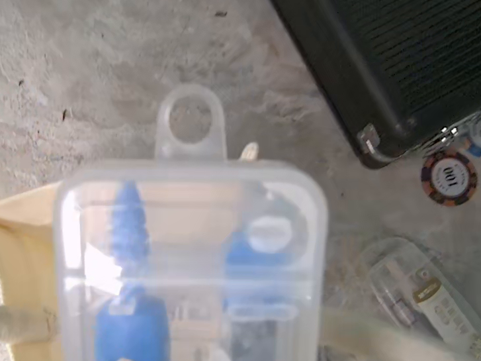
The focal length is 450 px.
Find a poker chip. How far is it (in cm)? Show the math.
Position in the image: (448, 174)
Edges: (421, 178), (477, 178)
Apparent size = 477 - 421 = 56 px
True size ≈ 4.2 cm
Distance from the camera = focal length × true size / apparent size = 450 × 4.2 / 56 = 33.8 cm
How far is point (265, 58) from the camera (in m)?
0.350
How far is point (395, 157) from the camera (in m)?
0.293
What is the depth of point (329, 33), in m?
0.290
